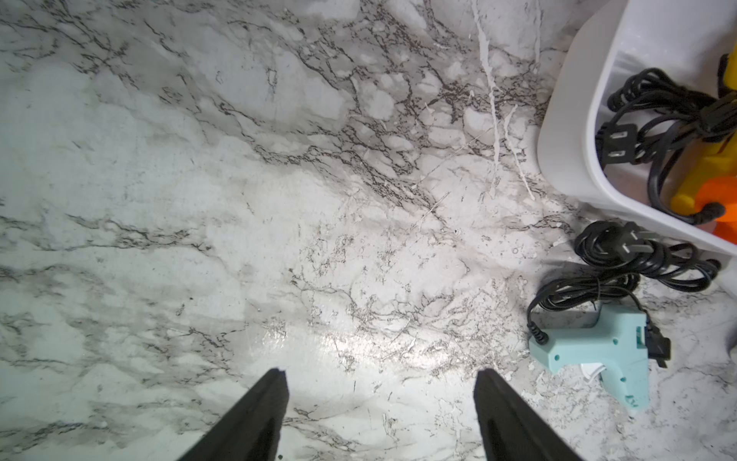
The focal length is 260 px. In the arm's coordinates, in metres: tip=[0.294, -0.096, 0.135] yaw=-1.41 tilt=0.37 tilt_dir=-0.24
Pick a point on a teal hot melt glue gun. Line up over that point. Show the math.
Teal hot melt glue gun: pixel (610, 343)
Where the gripper would land: (354, 278)
Gap right in the image ≈ 0.224 m
Gap up in the image ≈ -0.058 m
Image right, in the arm's axes = (cos(yaw), sin(yaw)) = (cos(-1.41), sin(-1.41)) = (0.160, -0.987)
Image up, in the arm's axes = (-sin(yaw), cos(yaw)) = (0.987, 0.160)
Move = gap right * image right + gap up * image up = 0.224 * (0.160, -0.987) + (-0.058) * (0.987, 0.160) = (-0.021, -0.230) m
Target = tip + move = (0.294, -0.096) + (-0.021, -0.230) = (0.273, -0.326) m
Distance to move = sqrt((-0.021)^2 + (-0.230)^2) = 0.231 m
Lined up already (within 0.02 m)? 0.231 >= 0.02, so no
